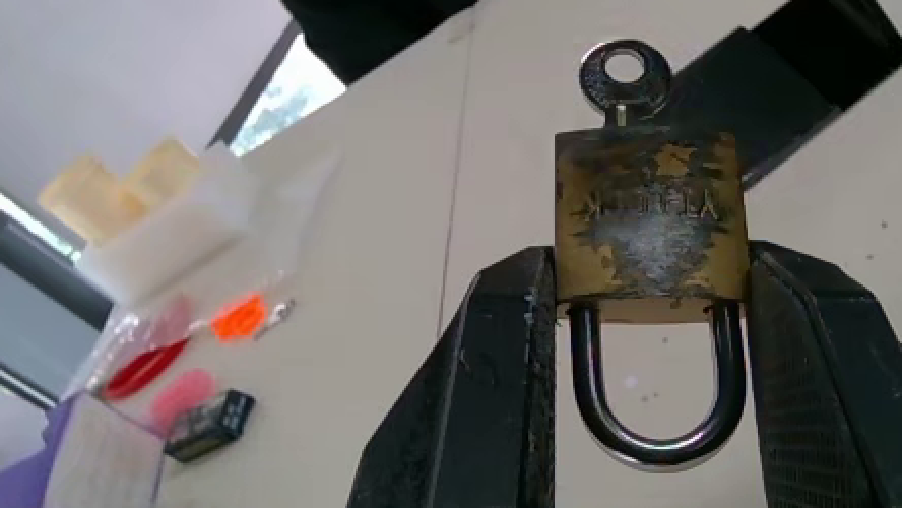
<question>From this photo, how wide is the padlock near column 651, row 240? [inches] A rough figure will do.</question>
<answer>1 in.</answer>
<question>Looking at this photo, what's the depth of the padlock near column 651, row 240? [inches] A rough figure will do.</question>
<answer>4 in.</answer>
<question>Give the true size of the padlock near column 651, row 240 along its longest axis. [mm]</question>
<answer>58 mm.</answer>
